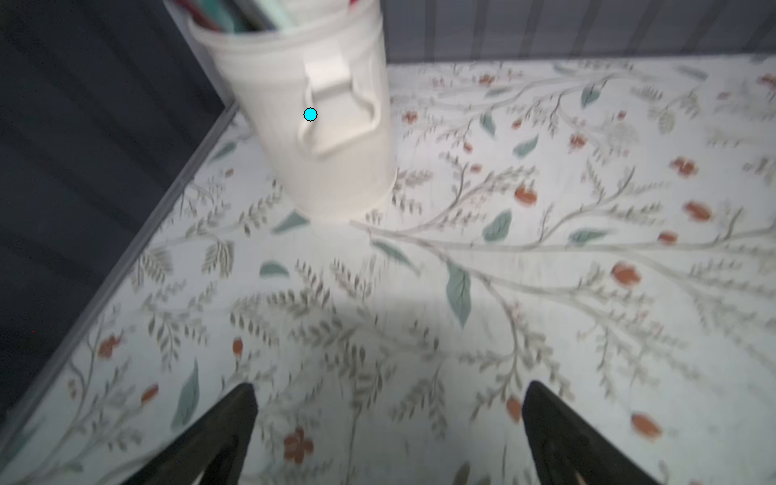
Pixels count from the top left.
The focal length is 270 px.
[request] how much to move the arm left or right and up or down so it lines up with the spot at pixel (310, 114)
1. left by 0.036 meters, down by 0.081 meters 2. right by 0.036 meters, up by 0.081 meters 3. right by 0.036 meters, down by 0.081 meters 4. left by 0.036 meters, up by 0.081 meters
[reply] 4.
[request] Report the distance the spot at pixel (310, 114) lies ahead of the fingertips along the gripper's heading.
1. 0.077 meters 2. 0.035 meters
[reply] 1.
